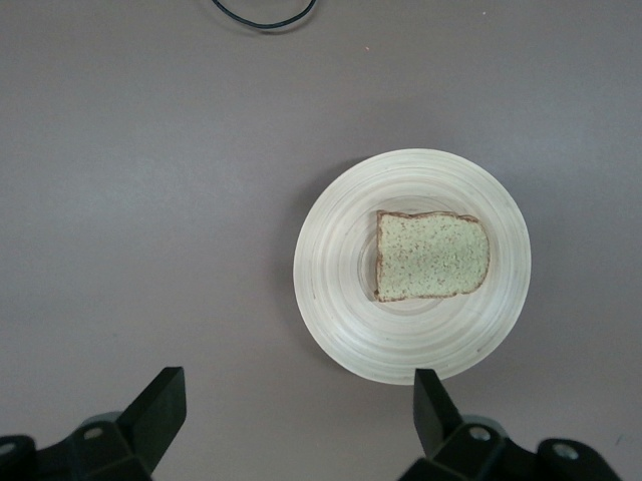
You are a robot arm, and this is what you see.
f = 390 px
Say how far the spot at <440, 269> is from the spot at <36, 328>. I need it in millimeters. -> 527 millimeters
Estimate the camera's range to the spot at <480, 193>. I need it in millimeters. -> 486 millimeters
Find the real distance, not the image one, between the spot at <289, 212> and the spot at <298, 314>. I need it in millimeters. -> 137 millimeters
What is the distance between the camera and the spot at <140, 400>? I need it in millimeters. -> 125 millimeters
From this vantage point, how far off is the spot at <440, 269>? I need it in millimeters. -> 500 millimeters
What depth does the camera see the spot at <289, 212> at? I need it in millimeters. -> 507 millimeters
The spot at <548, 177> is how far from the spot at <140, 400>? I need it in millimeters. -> 562 millimeters
